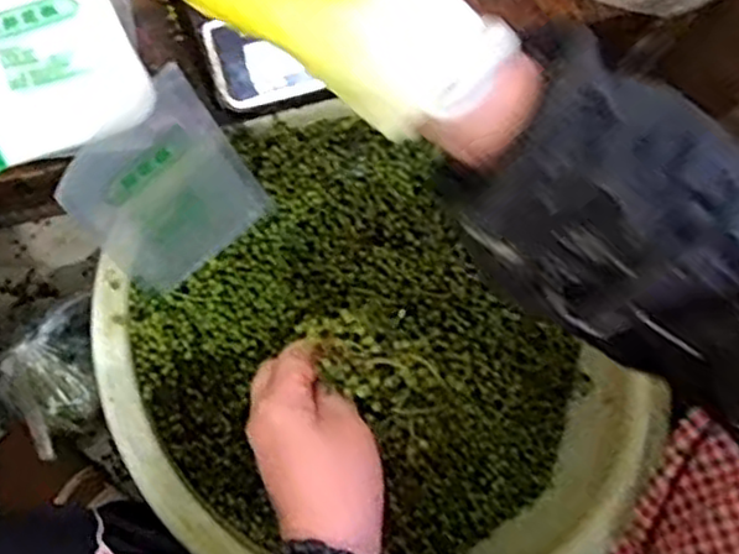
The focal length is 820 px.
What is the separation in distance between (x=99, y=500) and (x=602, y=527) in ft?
1.240

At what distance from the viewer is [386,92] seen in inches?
12.41

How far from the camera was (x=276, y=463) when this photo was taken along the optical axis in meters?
0.423

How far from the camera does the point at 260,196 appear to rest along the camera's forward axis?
57.0cm

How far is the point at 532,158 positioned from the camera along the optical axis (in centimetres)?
32.6

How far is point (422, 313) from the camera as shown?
646 millimetres

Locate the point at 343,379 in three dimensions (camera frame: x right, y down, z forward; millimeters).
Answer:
(-17, 52, 448)

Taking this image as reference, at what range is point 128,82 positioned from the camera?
0.490m

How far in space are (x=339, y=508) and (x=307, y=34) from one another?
0.726 feet

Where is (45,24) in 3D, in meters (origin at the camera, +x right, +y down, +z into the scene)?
(-0.211, -0.166, 0.493)

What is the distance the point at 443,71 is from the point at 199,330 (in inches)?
12.79

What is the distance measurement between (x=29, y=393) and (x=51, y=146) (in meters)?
0.355

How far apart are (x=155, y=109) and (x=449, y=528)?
356mm

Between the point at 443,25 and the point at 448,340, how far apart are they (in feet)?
1.206

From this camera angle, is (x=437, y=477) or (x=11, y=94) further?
(x=437, y=477)

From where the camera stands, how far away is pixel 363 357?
0.447m

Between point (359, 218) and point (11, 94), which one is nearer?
point (11, 94)

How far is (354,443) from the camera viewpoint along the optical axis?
42.8 cm

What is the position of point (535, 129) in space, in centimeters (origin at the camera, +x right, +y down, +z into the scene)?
(5.7, -5.6, 32.0)

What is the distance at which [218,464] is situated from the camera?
0.587 meters
